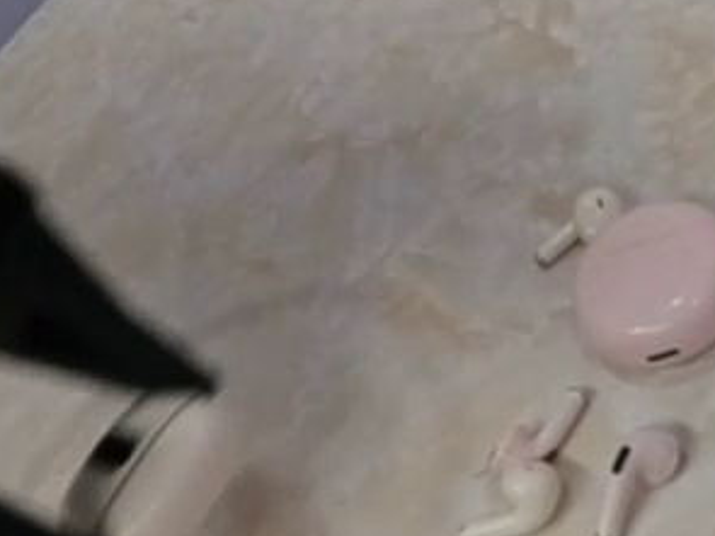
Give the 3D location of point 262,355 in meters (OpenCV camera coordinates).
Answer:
(-0.033, 0.031, 0.432)

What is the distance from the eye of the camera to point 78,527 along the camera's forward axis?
331 millimetres

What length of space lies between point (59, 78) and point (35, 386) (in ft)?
0.82

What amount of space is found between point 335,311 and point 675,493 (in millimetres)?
155

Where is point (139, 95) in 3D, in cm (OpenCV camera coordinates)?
(-11.1, -8.7, 62.1)

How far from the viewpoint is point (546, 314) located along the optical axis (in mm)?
365

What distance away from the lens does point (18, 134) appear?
0.69m

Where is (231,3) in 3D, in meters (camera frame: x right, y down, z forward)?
(-0.065, -0.135, 0.624)

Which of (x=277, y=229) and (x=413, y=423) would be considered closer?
(x=413, y=423)

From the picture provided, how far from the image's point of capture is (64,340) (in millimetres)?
345

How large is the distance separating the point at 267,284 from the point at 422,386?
0.330ft

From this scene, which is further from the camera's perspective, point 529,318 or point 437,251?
point 437,251

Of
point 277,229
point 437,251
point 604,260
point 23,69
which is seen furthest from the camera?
point 23,69

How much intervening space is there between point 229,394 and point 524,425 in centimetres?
12.6

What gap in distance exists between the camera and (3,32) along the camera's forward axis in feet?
2.76

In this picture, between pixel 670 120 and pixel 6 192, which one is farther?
pixel 670 120

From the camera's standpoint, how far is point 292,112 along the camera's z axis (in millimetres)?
521

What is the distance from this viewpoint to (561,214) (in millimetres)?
388

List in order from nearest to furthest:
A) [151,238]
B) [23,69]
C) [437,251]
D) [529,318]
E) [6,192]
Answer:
[6,192] < [529,318] < [437,251] < [151,238] < [23,69]

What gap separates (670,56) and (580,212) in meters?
0.07

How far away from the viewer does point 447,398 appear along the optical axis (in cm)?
36.8

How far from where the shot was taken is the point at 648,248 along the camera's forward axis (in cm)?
32.8
